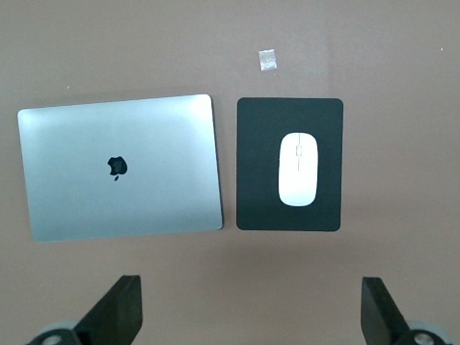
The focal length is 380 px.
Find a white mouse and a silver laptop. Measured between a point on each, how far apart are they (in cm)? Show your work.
White mouse: pixel (299, 145), depth ~ 57.7 cm
Silver laptop: pixel (128, 167), depth ~ 58.0 cm
Difference across the image ~ 26.7 cm
Depth difference = 58.0 - 57.7 = 0.3 cm
Straight-line distance = sqrt(difference across the image**2 + depth difference**2) = sqrt(26.7**2 + 0.3**2) = 26.7 cm
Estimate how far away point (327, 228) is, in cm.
58.9
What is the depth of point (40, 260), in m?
0.604
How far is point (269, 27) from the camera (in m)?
0.568
